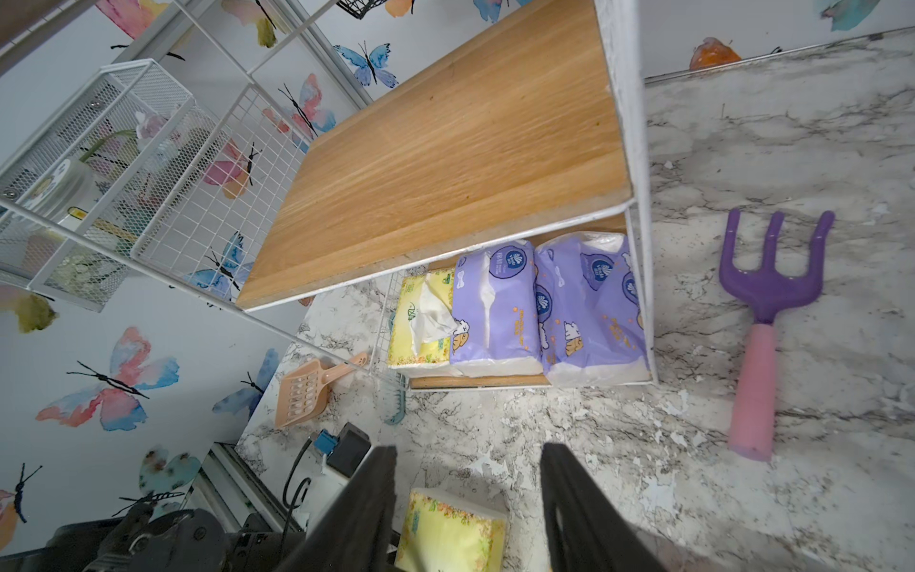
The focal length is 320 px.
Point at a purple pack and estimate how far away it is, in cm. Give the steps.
Pixel: (589, 314)
Edge pixels: (580, 233), (597, 385)
Span in the image = √((597 - 580)² + (385 - 233)²) = 153 px
Actual span ≈ 15.7 cm
Depth = focal length × actual span / span in the image = 320 × 15.7 / 153 = 32.8 cm
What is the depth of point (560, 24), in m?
0.20
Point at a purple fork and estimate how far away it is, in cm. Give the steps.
Pixel: (770, 291)
Edge pixels: (739, 454), (782, 213)
Span in the image = √((782 - 739)² + (454 - 213)²) = 245 px
Actual span ≈ 21.1 cm
Depth = focal length × actual span / span in the image = 320 × 21.1 / 245 = 27.6 cm
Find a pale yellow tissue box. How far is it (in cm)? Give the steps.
Pixel: (452, 535)
Edge pixels: (403, 527), (504, 544)
Span in the image = √((504 - 403)² + (544 - 527)²) = 102 px
Actual span ≈ 9.7 cm
Depth = focal length × actual span / span in the image = 320 × 9.7 / 102 = 30.4 cm
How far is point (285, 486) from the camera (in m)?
0.47
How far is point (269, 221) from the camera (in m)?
0.65
